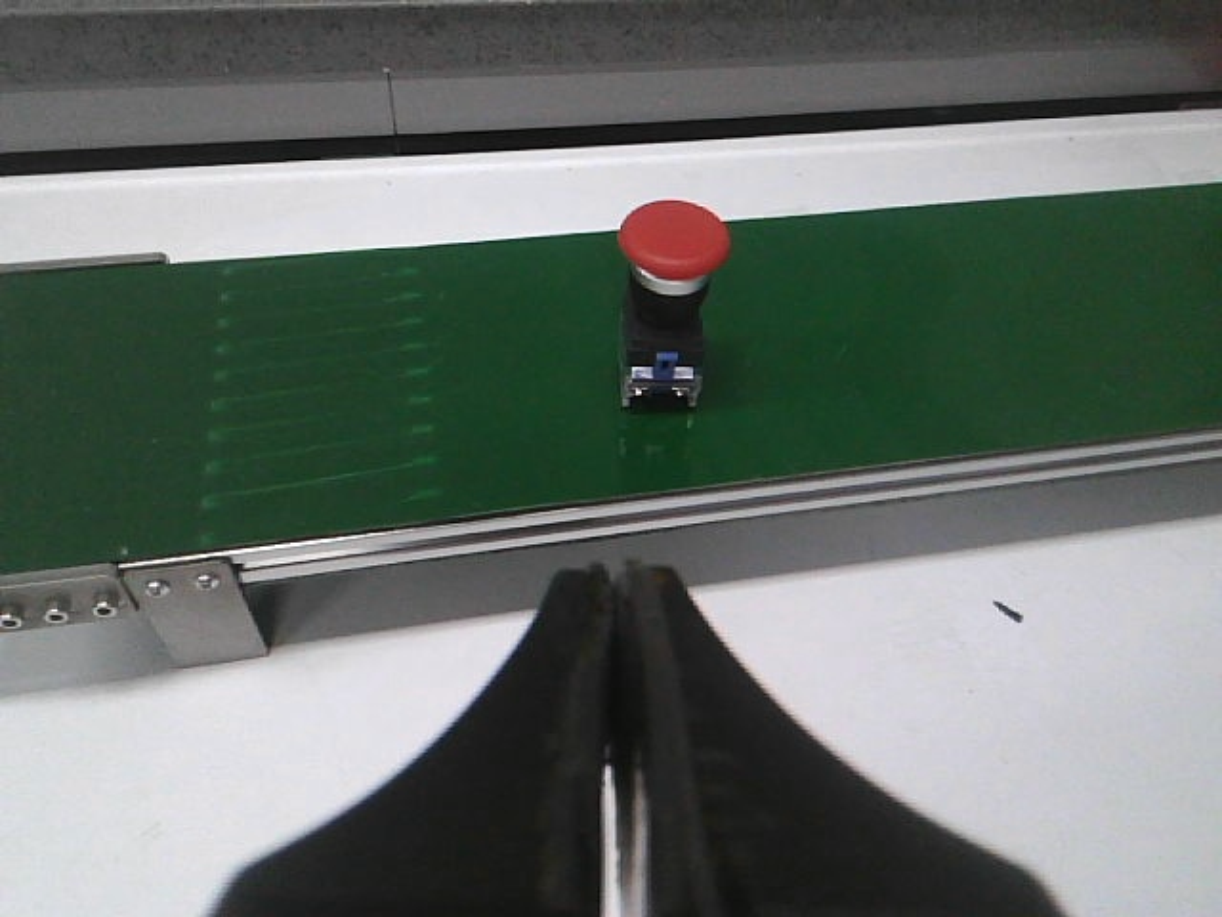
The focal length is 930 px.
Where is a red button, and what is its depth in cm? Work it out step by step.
Position in the image: (676, 239)
Endpoints: (619, 240), (728, 240)
Size in pixels = 728 - 619 = 109 px
Real size ≈ 3.6 cm
Depth = focal length · real size / size in pixels = 930 · 3.6 / 109 = 30.7 cm
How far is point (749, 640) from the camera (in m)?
0.379
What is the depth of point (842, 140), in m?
0.608
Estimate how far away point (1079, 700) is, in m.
0.371
